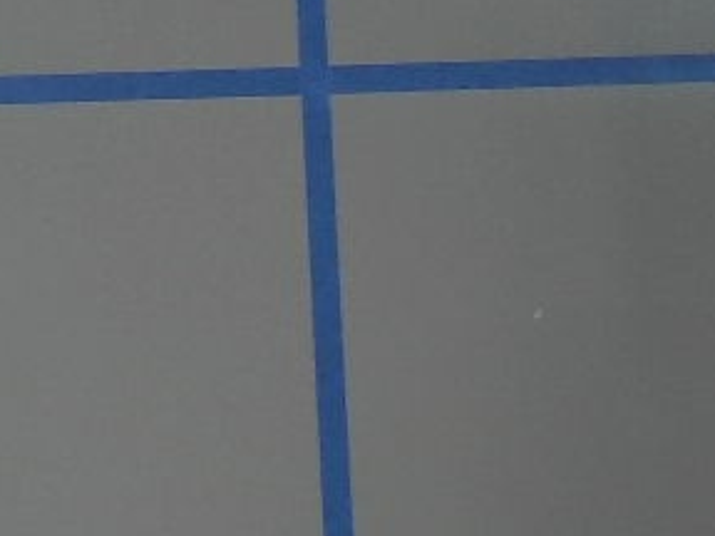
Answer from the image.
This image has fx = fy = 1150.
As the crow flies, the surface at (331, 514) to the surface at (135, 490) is 66mm.
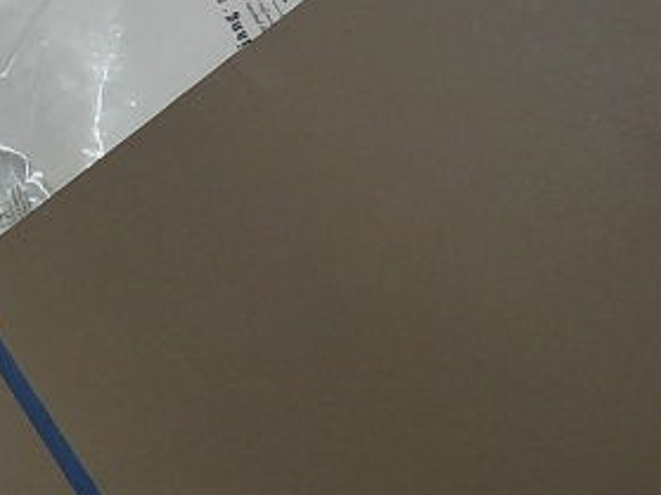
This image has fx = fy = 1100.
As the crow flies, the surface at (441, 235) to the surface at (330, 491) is 142mm.
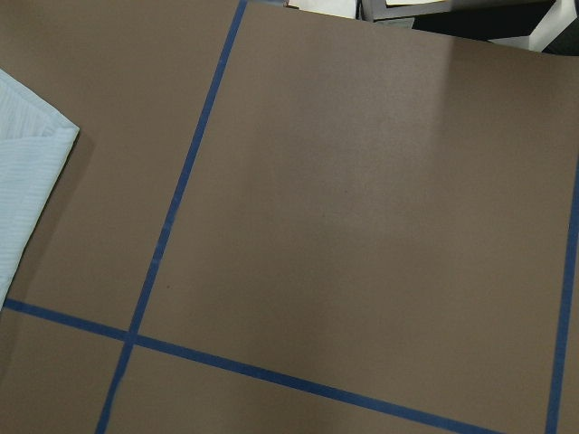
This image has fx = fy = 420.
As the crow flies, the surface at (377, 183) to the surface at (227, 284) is 186mm.
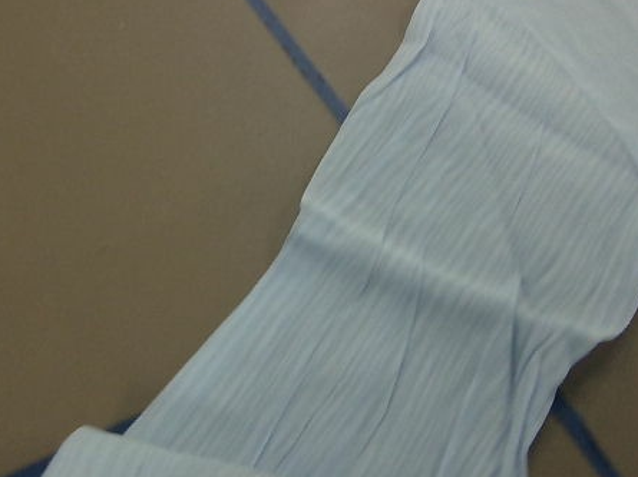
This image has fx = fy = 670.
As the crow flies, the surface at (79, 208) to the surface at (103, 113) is 62mm.
